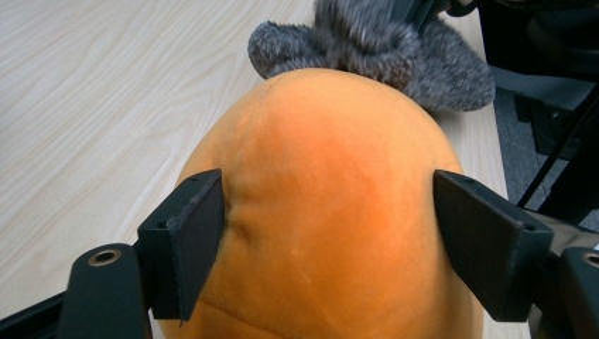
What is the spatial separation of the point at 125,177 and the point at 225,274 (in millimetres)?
152

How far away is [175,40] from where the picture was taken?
0.979 feet

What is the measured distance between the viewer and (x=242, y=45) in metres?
0.297

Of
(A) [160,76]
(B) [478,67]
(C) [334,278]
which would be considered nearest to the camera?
(C) [334,278]

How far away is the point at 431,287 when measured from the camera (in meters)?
0.072

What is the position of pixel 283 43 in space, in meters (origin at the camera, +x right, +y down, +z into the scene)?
(-0.009, -0.067, 0.162)

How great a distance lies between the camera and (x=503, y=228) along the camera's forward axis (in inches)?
2.38

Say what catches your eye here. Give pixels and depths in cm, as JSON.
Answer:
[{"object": "cloth", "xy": [394, 48], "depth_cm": 13.3}]

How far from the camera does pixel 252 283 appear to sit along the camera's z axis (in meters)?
0.076

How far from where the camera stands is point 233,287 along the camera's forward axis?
79mm

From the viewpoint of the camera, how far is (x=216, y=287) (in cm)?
8.2

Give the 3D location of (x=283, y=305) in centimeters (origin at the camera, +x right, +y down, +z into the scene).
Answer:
(-0.4, 3.2, 7.1)

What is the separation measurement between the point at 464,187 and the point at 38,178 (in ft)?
0.787

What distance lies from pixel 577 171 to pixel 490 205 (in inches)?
18.58

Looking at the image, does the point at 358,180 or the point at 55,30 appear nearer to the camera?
the point at 358,180

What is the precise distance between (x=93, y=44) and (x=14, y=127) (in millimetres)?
111

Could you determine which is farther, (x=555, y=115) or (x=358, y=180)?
(x=555, y=115)

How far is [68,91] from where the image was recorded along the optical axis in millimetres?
246
